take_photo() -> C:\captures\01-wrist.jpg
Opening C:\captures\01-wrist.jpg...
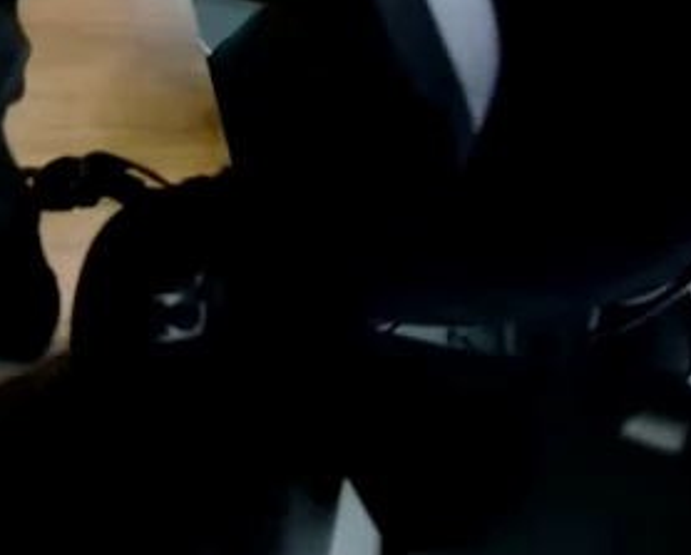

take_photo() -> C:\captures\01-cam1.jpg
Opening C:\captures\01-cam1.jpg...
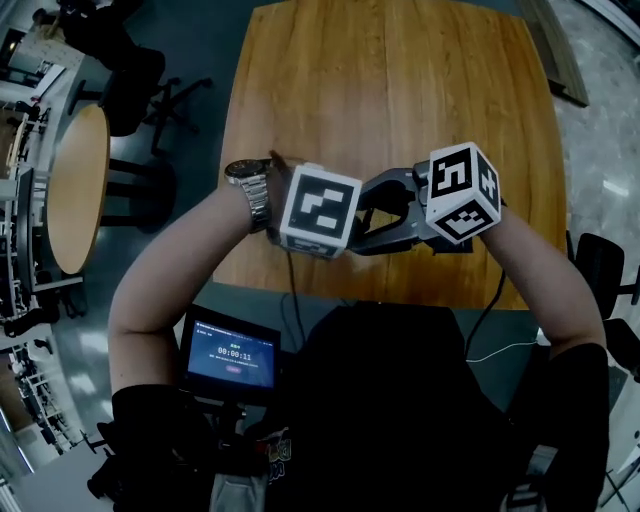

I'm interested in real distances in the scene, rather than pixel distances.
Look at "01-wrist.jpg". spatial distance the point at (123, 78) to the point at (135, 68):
0.7 inches
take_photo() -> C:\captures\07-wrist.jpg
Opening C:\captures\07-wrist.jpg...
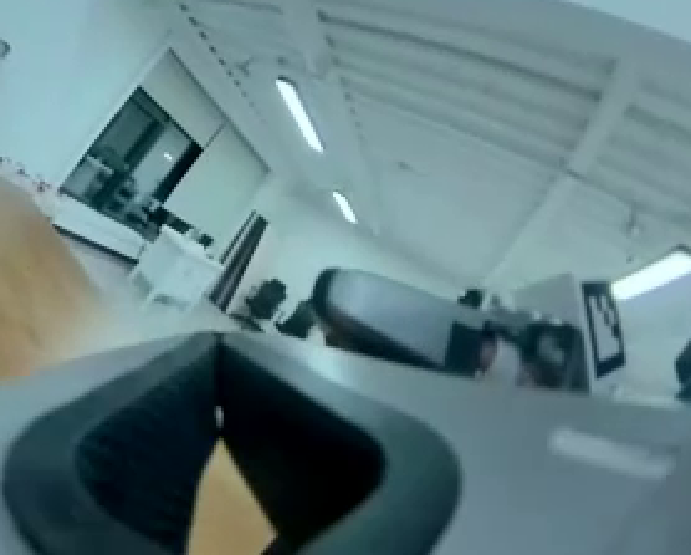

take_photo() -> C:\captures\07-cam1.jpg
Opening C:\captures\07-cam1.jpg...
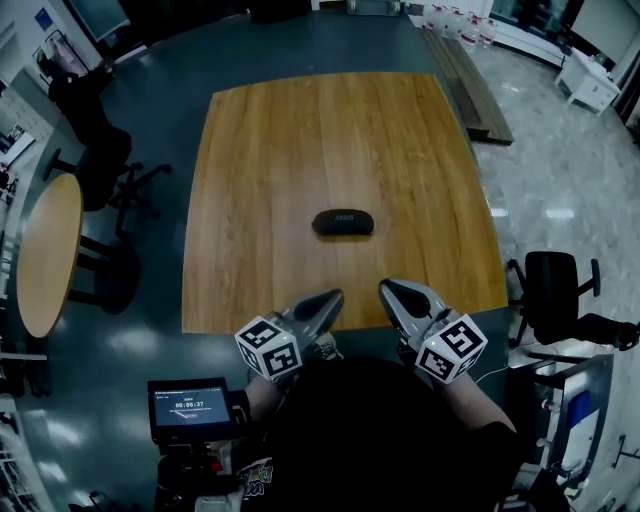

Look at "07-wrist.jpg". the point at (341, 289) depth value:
6.7 inches
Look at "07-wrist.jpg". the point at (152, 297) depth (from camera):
140.7 inches
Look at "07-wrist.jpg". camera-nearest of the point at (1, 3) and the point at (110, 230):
the point at (1, 3)
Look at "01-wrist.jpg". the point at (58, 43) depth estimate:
8.4 inches
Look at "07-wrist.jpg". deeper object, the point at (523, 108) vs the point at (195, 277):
the point at (195, 277)
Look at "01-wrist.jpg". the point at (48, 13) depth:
8.0 inches
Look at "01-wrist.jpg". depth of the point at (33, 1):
7.5 inches
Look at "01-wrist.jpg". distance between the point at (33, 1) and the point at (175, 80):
6.4 inches
